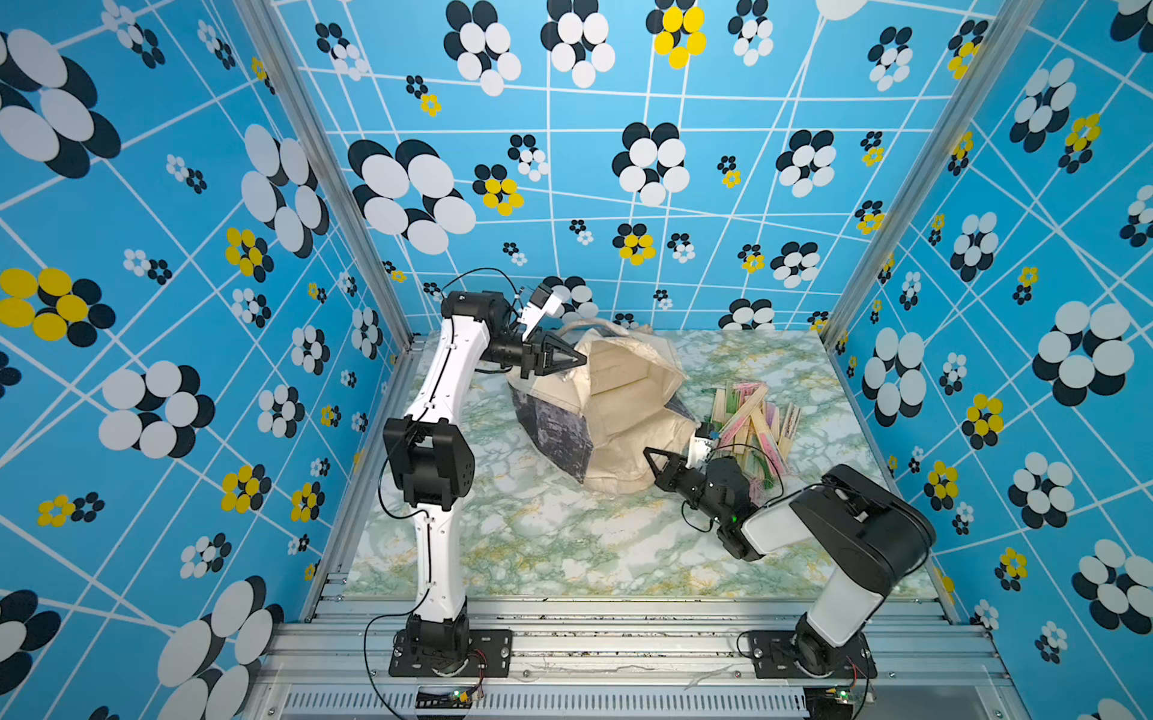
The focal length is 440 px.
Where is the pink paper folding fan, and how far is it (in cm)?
(750, 395), 105.1 cm
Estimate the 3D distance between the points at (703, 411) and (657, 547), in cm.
35.3
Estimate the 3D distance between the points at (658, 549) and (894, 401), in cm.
63.7
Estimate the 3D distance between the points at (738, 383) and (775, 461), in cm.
22.5
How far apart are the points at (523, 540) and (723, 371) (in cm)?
65.1
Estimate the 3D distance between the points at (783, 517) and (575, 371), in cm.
38.2
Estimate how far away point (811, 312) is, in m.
1.201
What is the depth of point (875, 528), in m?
0.489
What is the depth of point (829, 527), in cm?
49.9
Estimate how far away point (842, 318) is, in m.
1.181
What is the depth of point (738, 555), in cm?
71.2
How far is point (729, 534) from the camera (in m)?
0.725
